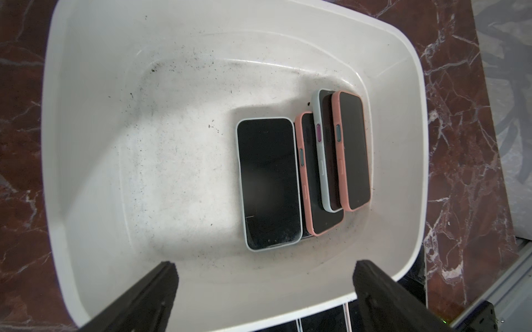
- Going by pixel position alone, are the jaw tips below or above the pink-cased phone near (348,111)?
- below
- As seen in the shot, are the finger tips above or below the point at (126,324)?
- above
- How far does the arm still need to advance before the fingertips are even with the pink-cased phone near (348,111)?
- approx. 18 centimeters
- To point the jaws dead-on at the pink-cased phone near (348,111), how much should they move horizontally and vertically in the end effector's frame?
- right 11 centimeters, up 4 centimeters
